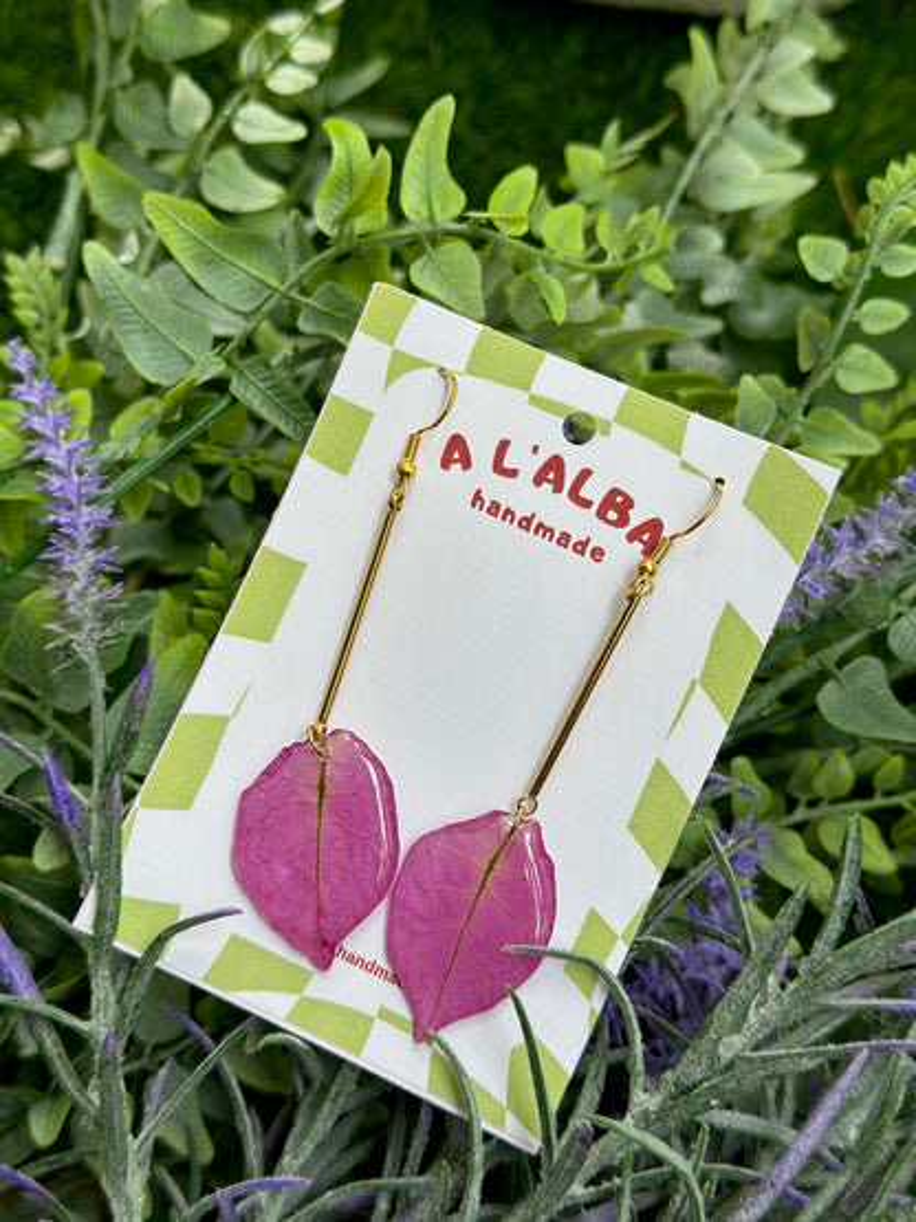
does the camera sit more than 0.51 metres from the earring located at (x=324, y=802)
No.
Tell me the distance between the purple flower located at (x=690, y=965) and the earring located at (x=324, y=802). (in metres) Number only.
0.057
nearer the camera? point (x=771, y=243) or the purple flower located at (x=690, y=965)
purple flower located at (x=690, y=965)
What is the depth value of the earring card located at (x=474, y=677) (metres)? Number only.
0.254
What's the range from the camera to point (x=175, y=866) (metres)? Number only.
0.249
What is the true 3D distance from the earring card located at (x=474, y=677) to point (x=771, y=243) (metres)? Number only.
0.113
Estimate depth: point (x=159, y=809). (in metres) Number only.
0.250
